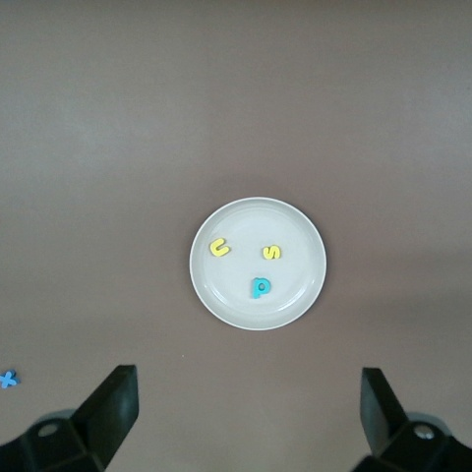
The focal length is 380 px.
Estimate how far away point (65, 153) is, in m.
0.549
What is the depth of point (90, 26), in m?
0.523
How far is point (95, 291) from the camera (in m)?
0.580
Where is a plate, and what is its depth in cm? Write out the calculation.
Pixel: (259, 251)
Edges: (190, 264), (325, 264)
Span in pixels = 325 − 190 = 135 px
Physical span ≈ 19.7 cm
Depth = focal length × physical span / span in pixels = 380 × 19.7 / 135 = 55.5 cm
